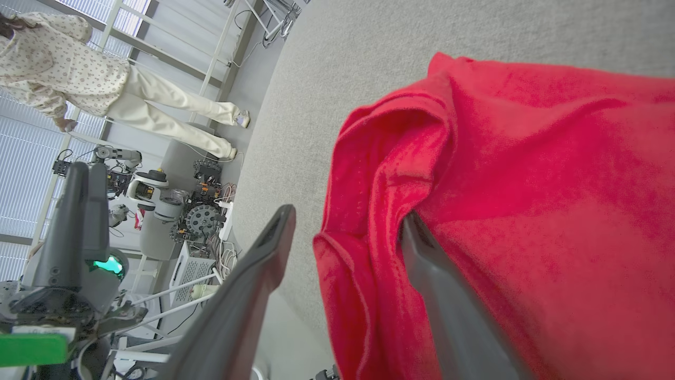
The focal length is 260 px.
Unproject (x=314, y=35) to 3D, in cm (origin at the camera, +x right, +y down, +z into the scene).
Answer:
(-3.2, -21.9, 36.5)

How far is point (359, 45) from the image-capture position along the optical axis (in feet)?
0.841

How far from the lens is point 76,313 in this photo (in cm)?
17.2

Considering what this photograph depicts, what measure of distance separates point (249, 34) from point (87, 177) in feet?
8.960

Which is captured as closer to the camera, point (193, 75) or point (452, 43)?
point (452, 43)

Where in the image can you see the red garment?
(527, 184)

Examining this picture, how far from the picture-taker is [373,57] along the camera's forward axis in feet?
0.763

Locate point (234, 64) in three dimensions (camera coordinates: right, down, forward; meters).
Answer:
(-0.974, -1.204, 2.458)

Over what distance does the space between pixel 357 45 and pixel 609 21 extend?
0.198 m

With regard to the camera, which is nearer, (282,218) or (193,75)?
(282,218)

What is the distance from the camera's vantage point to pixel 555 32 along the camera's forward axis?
12.0 centimetres

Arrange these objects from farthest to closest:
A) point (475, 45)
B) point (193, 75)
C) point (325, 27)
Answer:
point (193, 75)
point (325, 27)
point (475, 45)

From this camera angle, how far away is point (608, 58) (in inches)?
4.01

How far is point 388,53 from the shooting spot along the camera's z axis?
21.7 cm

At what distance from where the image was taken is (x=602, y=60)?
103 millimetres

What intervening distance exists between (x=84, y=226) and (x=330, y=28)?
324 millimetres

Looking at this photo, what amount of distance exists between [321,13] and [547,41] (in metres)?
0.331

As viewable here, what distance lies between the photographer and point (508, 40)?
0.138 m

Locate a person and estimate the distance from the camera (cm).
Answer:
(105, 89), 128.2 cm
